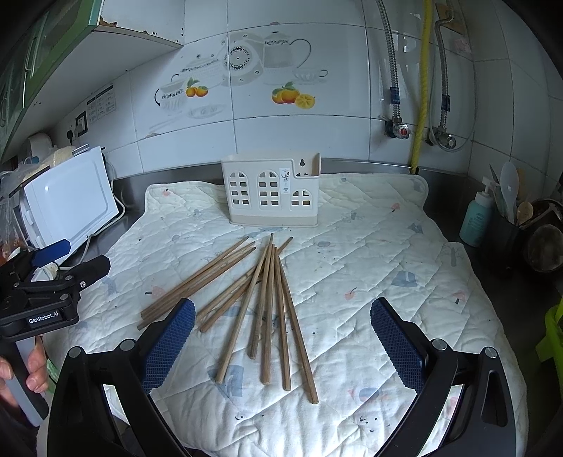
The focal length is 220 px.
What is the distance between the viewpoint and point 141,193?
59.1cm

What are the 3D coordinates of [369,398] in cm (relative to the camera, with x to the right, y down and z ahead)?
(8.7, 15.7, 15.7)

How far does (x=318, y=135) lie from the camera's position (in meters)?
0.467

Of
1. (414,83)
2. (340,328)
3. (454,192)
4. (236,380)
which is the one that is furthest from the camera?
(454,192)

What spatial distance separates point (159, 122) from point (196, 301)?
51.1 cm

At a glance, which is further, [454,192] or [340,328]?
[454,192]

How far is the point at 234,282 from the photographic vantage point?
1.038ft

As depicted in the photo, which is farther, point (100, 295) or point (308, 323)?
point (100, 295)

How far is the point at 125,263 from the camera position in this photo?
1.175ft

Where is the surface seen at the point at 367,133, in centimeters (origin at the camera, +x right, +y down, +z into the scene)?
(20.8, -25.4, 44.3)

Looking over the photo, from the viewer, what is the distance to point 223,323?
0.828 ft

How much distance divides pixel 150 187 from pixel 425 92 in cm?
77.4

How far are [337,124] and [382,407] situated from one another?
527 millimetres

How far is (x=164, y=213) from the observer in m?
0.543

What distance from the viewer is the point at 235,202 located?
1.448ft

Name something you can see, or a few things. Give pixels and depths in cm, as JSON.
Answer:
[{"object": "quilt", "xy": [387, 246], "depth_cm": 36.6}, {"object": "holder", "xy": [271, 191], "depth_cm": 41.0}, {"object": "chopsticks", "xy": [269, 310], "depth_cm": 26.1}]

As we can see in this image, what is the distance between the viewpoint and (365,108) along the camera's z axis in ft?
1.349

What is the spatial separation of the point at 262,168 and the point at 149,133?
40.8cm
